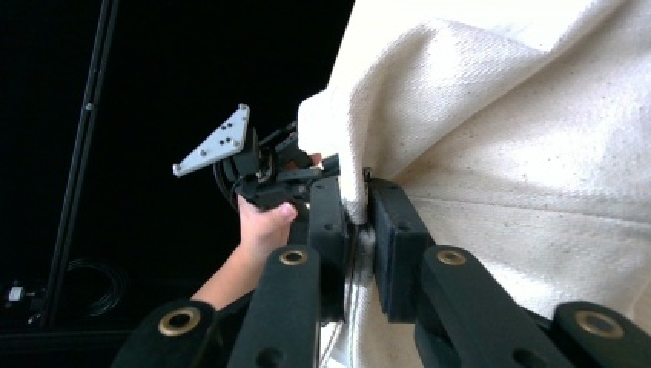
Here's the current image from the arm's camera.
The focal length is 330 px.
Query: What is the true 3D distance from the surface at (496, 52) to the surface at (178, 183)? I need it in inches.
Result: The distance is about 45.7 in.
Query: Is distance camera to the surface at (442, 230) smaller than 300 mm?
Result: yes
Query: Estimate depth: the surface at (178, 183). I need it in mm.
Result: Its depth is about 1123 mm.
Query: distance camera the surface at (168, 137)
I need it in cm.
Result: 105.7 cm, roughly.
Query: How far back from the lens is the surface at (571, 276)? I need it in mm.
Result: The camera is 138 mm from the surface at (571, 276).
